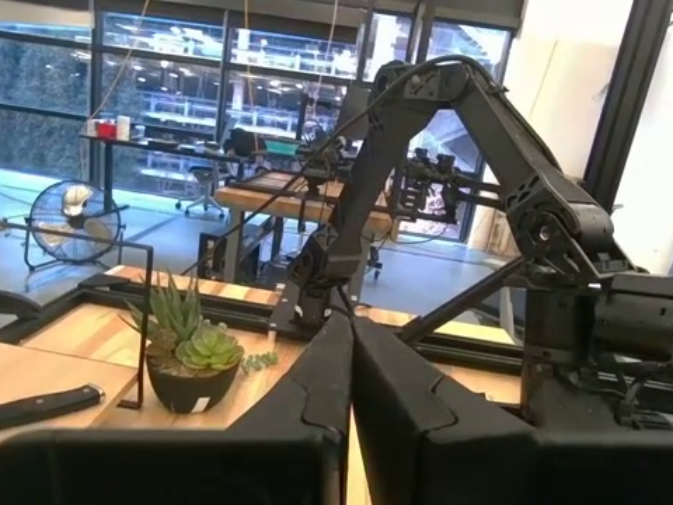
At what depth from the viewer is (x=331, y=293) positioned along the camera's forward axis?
0.710 meters

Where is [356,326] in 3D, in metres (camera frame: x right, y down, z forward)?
(0.004, 0.016, 0.099)

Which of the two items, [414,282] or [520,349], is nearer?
[520,349]

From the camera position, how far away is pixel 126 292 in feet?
2.389

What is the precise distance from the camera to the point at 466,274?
409.7cm

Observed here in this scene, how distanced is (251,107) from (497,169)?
4.224 meters

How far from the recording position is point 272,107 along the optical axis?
14.180 feet

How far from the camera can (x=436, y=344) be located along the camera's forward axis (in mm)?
724

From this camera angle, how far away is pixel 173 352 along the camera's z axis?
472mm

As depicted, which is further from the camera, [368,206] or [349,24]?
[349,24]

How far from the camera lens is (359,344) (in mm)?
88

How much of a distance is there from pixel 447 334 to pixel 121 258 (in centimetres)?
280.8

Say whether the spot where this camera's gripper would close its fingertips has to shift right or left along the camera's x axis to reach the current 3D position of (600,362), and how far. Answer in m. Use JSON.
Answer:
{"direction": "right", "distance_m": 0.214}

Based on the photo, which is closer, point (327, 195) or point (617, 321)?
point (617, 321)

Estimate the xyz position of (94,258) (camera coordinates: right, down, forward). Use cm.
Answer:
(-160.7, 4.2, 292.9)

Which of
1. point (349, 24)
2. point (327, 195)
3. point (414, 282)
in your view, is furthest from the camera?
point (349, 24)

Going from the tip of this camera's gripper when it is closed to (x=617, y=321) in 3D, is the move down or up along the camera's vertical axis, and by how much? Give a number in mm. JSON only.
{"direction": "down", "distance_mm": 32}

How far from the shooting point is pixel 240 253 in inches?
79.61

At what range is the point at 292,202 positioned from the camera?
1.919 metres

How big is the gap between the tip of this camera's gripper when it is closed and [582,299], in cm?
33.2

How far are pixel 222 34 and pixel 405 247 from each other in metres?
2.669

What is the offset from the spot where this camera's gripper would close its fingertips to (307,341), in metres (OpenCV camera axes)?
(-0.049, 0.115, 0.577)

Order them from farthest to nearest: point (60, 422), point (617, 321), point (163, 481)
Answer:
point (60, 422)
point (617, 321)
point (163, 481)

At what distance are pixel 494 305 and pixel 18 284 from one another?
2.694 metres

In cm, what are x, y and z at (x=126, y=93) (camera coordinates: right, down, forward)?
(-204.9, -155.5, 433.1)

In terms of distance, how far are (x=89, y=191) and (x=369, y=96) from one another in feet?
10.028

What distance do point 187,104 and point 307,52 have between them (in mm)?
1259
